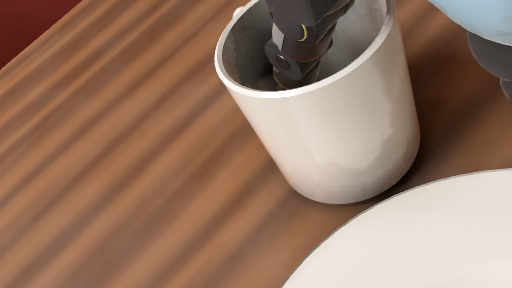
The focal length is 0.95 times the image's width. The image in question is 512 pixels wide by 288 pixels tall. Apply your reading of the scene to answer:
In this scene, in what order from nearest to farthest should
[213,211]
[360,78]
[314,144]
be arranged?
[360,78]
[314,144]
[213,211]

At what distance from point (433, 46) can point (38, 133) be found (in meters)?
0.33

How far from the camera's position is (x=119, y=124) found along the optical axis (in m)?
0.40

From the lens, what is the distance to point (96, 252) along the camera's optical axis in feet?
1.06

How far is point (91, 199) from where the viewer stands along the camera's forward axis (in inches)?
14.01

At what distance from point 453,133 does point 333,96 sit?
11.1cm

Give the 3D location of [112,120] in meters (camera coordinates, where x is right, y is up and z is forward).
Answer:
(-0.118, 0.019, 0.402)

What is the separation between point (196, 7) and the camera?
458mm

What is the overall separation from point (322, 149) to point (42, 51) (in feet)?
1.28

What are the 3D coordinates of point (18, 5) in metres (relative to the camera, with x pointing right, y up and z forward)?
(-0.941, 0.549, 1.941)

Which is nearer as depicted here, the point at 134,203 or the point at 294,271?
the point at 294,271

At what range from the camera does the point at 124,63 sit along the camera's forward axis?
1.460 ft

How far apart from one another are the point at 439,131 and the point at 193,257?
0.16 meters

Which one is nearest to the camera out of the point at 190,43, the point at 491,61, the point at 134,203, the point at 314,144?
the point at 491,61

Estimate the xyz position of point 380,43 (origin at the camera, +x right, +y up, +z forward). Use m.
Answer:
(0.052, 0.042, 0.206)

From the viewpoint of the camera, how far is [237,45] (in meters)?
0.26

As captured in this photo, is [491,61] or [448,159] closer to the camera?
[491,61]

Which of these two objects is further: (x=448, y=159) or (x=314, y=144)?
(x=448, y=159)

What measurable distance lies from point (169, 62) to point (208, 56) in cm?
3.8

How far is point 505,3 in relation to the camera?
8.7 centimetres

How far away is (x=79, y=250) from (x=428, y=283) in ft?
0.74

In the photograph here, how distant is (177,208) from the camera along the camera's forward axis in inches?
12.70

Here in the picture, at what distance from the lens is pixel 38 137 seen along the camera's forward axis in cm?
42.4
